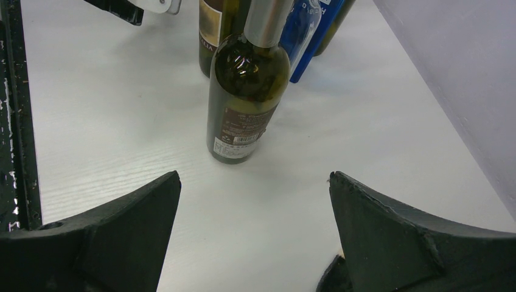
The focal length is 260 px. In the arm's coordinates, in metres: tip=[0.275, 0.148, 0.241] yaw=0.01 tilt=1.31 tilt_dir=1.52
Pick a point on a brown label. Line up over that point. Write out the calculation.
Brown label: at (209, 20)
Spot straight below the gripper: (216, 226)
Error right in the image ≈ -0.037 m
Error up in the image ≈ 0.236 m
Image right, in the arm's axes = (cos(yaw), sin(yaw)) = (cos(0.01), sin(0.01)) = (1.000, 0.010)
Image up, in the arm's axes = (-sin(yaw), cos(yaw)) = (-0.010, 1.000)
Move = error right × image right + error up × image up = -0.037 × (1.000, 0.010) + 0.236 × (-0.010, 1.000) = (-0.039, 0.236) m
Goal = tip + move = (0.275, 0.148) + (-0.039, 0.236) = (0.236, 0.384) m
Length of the move = √((-0.039)² + 0.236²) = 0.239 m
Lined up already (within 0.02 m)? 0.239 ≥ 0.02, so no
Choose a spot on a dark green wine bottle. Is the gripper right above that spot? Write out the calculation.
Dark green wine bottle: at (223, 13)
Spot straight below the gripper: (216, 226)
Error right in the image ≈ -0.021 m (measured in the arm's xy plane; from this camera angle, the point appears right of the landing spot)
Error up in the image ≈ 0.229 m
Image right, in the arm's axes = (cos(yaw), sin(yaw)) = (cos(0.01), sin(0.01)) = (1.000, 0.010)
Image up, in the arm's axes = (-sin(yaw), cos(yaw)) = (-0.010, 1.000)
Move = error right × image right + error up × image up = -0.021 × (1.000, 0.010) + 0.229 × (-0.010, 1.000) = (-0.023, 0.229) m
Goal = tip + move = (0.275, 0.148) + (-0.023, 0.229) = (0.252, 0.377) m
Length of the move = √((-0.023)² + 0.229²) = 0.230 m
Lined up (within 0.02 m)? 0.230 ≥ 0.02, so no
